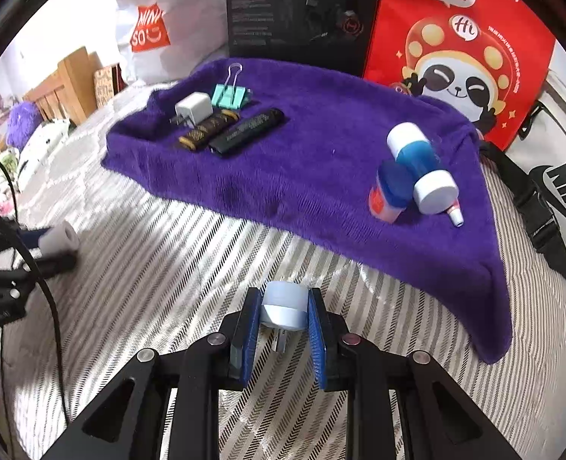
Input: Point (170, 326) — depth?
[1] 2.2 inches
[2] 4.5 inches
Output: 2
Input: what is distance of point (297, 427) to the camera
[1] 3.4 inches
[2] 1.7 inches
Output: 1
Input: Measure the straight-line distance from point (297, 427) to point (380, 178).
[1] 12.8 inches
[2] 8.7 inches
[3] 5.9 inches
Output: 3
